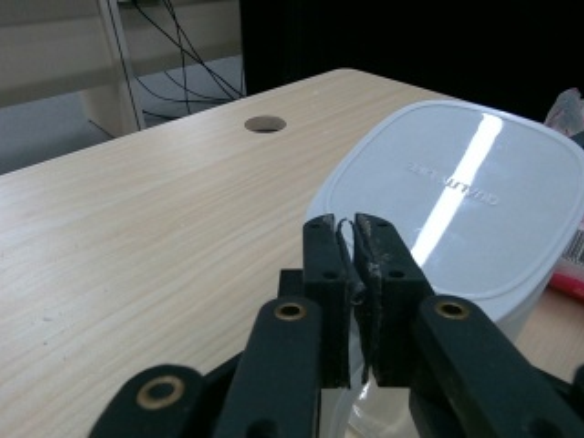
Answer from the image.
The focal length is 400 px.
How far does the lid seen at (464, 196) lie from the point of view of this shot? Answer in m.

0.126 m.

how far away is pixel (271, 344) from the lid seen at (464, 196)
Answer in m.

0.091 m.

If you measured from the camera, would pixel (250, 165) or pixel (411, 163) be closer?

Pixel (411, 163).

